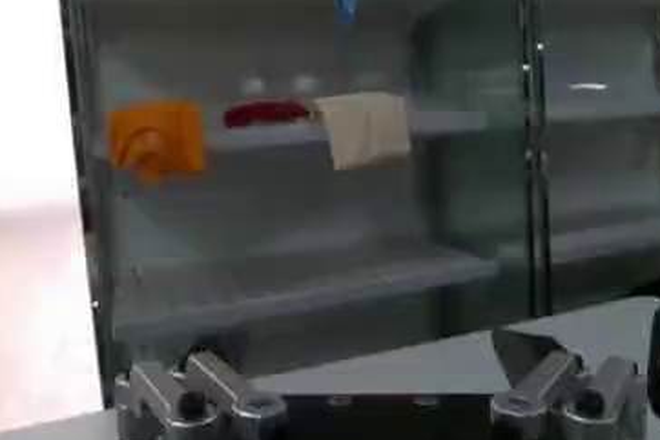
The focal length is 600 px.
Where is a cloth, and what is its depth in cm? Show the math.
Pixel: (363, 117)
Edges: (358, 94), (375, 161)
Apparent size = sqrt((375 - 358)^2 + (161 - 94)^2) = 69 px
Real size: about 15.2 cm
Distance = focal length * real size / apparent size = 600 * 15.2 / 69 = 132.2 cm
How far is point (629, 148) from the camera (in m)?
2.063
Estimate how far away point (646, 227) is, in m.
1.739
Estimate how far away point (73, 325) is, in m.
1.697
